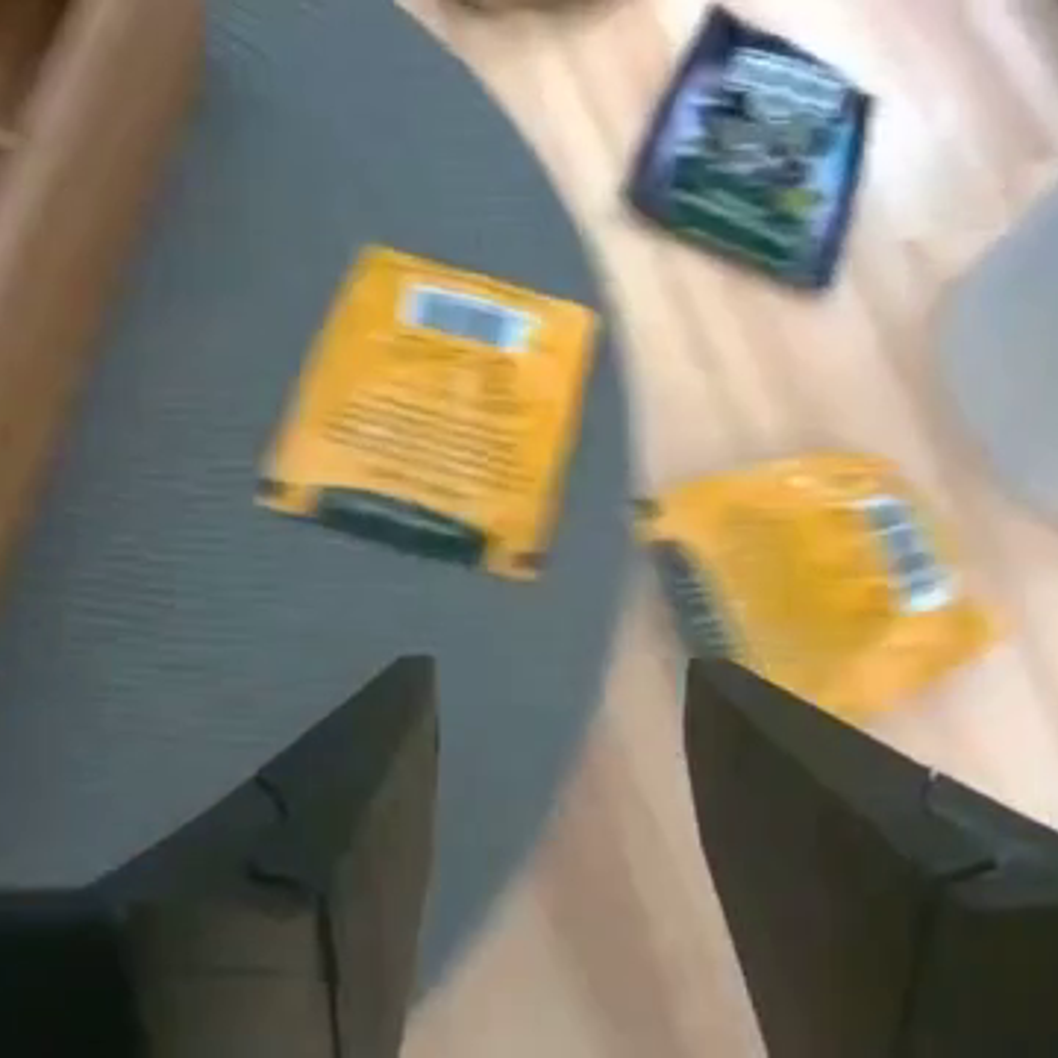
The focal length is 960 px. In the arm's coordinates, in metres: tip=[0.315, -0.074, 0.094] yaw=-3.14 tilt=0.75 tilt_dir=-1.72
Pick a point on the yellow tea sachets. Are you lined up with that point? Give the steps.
Yellow tea sachets: pixel (436, 409)
Where the gripper would land if it went straight down: (459, 797)
Error right in the image: about -0.008 m
Error up in the image: about 0.088 m
Image right, in the arm's axes = (cos(yaw), sin(yaw)) = (cos(-3.14), sin(-3.14)) = (-1.000, -0.002)
Image up, in the arm's axes = (-sin(yaw), cos(yaw)) = (0.002, -1.000)
Move = error right * image right + error up * image up = -0.008 * (-1.000, -0.002) + 0.088 * (0.002, -1.000) = (0.008, -0.088) m
Target = tip + move = (0.315, -0.074) + (0.008, -0.088) = (0.323, -0.162) m
Distance to move = sqrt(0.008^2 + (-0.088)^2) = 0.088 m
Lined up (within 0.02 m)? 0.088 >= 0.02, so no
